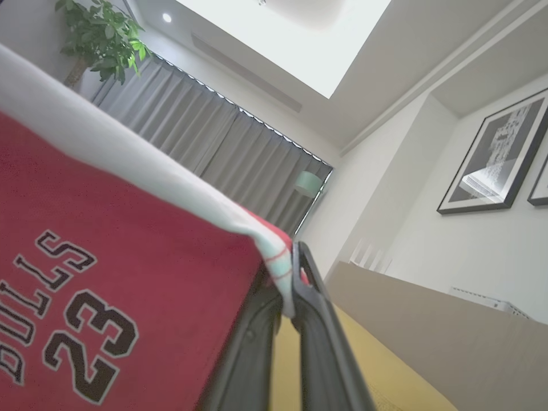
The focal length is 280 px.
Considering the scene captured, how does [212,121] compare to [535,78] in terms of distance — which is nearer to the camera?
[535,78]

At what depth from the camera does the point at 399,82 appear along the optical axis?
2.258 m

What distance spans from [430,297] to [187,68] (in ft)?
12.418

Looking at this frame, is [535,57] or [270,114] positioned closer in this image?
[535,57]

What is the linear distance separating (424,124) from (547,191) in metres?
1.055

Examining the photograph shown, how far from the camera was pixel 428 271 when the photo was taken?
4.132ft

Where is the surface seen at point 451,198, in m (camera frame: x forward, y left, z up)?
(1.367, -0.886, 0.034)

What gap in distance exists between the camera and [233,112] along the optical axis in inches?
144.94

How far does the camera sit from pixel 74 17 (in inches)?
103.11

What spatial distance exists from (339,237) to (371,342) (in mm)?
1267

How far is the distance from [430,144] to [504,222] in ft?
3.031

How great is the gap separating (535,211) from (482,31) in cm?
109.1

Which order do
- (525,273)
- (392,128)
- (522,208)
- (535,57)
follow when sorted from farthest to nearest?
(392,128), (535,57), (522,208), (525,273)

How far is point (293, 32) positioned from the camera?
2510 millimetres

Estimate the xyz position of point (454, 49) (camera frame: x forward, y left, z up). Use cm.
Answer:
(176.0, -112.9, 97.3)

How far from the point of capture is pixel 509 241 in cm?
95.9

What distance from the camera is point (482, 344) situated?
57.8 centimetres

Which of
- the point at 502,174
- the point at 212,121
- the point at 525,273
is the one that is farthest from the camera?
the point at 212,121

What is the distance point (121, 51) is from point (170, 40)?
3.349 feet

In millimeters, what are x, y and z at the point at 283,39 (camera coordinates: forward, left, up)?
(2643, -93, 1492)

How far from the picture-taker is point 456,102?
177.1cm

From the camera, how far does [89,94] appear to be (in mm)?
3364

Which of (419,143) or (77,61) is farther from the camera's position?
(77,61)
